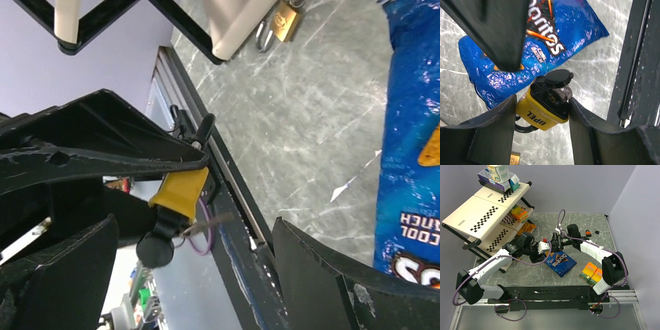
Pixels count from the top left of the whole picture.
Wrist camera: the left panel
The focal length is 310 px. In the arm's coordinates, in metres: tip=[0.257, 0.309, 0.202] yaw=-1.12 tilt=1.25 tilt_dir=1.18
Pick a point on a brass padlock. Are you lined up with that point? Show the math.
Brass padlock: at (285, 17)
Spot straight below the gripper: (397, 203)
Error right in the picture ~ -0.139 m
Error up in the picture ~ 0.184 m
Picture right, in the arm's axes = (cos(yaw), sin(yaw)) = (cos(-1.12), sin(-1.12)) = (0.436, -0.900)
Picture up, in the arm's axes = (-sin(yaw), cos(yaw)) = (0.900, 0.436)
Move = error right * picture right + error up * picture up = -0.139 * (0.436, -0.900) + 0.184 * (0.900, 0.436) = (0.105, 0.205) m
Target = tip + move = (0.257, 0.309) + (0.105, 0.205) = (0.362, 0.514) m
Distance to move = sqrt(0.105**2 + 0.205**2) = 0.230 m
Lined up (within 0.02 m)? 0.230 >= 0.02, so no
